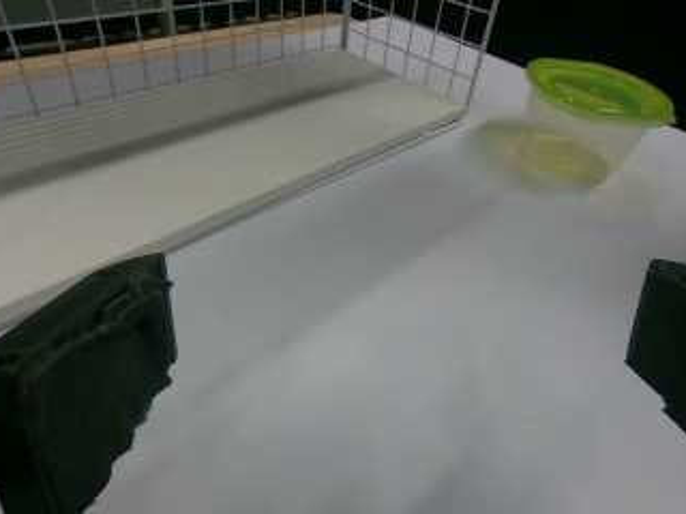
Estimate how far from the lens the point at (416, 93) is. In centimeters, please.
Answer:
about 40.2 cm
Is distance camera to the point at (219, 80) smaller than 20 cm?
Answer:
no
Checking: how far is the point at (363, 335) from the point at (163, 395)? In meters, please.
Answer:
about 0.090 m
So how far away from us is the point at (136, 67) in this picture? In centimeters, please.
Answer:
about 41.5 cm
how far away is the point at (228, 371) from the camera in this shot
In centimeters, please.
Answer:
about 19.9 cm
